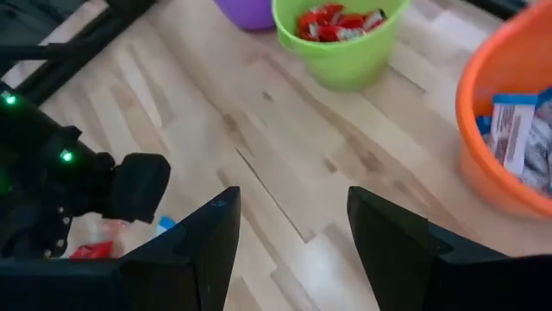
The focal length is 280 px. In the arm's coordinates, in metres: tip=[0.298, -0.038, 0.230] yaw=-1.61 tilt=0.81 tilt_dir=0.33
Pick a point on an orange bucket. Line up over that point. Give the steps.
Orange bucket: at (509, 68)
Spot straight below the gripper: (359, 246)
Error right in the image ≈ 0.149 m
Error up in the image ≈ 0.139 m
Image right, in the arm's axes = (cos(yaw), sin(yaw)) = (cos(-1.61), sin(-1.61)) = (-0.039, -0.999)
Image up, in the arm's axes = (-sin(yaw), cos(yaw)) = (0.999, -0.039)
Move = error right × image right + error up × image up = 0.149 × (-0.039, -0.999) + 0.139 × (0.999, -0.039) = (0.133, -0.154) m
Target = tip + move = (0.298, -0.038) + (0.133, -0.154) = (0.431, -0.192) m
Length of the move = √(0.133² + (-0.154)²) = 0.203 m
Already lined up (within 0.02 m)? 0.203 ≥ 0.02, so no
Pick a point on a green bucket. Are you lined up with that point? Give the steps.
Green bucket: at (348, 63)
Spot straight below the gripper: (359, 246)
Error right in the image ≈ 0.014 m, ignoring height (the point only appears left of the landing spot because of the viewpoint)
Error up in the image ≈ 0.181 m
Image right, in the arm's axes = (cos(yaw), sin(yaw)) = (cos(-1.61), sin(-1.61)) = (-0.039, -0.999)
Image up, in the arm's axes = (-sin(yaw), cos(yaw)) = (0.999, -0.039)
Move = error right × image right + error up × image up = 0.014 × (-0.039, -0.999) + 0.181 × (0.999, -0.039) = (0.180, -0.021) m
Target = tip + move = (0.298, -0.038) + (0.180, -0.021) = (0.478, -0.059) m
Length of the move = √(0.180² + (-0.021)²) = 0.181 m
Lined up (within 0.02 m)? 0.181 ≥ 0.02, so no
